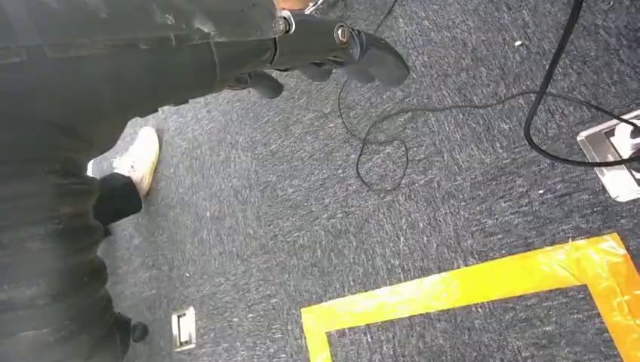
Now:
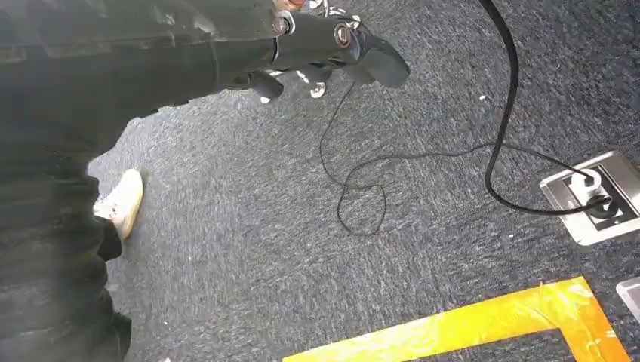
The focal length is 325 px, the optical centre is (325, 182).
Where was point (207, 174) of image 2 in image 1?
[222, 130]
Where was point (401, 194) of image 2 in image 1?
[423, 148]
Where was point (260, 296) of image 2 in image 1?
[278, 250]
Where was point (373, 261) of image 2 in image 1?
[392, 217]
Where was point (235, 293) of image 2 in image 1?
[253, 247]
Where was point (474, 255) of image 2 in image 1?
[499, 211]
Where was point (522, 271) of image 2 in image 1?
[550, 228]
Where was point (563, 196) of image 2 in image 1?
[602, 149]
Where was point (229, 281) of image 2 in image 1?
[247, 236]
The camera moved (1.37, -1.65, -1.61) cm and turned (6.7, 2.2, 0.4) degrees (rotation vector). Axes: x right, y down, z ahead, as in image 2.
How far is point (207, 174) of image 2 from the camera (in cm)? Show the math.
Same point in image 1: (222, 130)
Lens distortion: small
Without the rotation = (222, 130) rotated by (-6.7, -2.2, -0.4) degrees = (209, 169)
Parallax in y = 169 − 174 = -5 px, too small to triangulate
Depth ≈ 106.5 cm
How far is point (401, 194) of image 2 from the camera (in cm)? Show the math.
Same point in image 1: (423, 148)
Lens distortion: small
Without the rotation = (423, 148) rotated by (-6.7, -2.2, -0.4) degrees = (409, 186)
Parallax in x = 409 − 401 = 8 px, too small to triangulate
Depth ≈ 66.1 cm
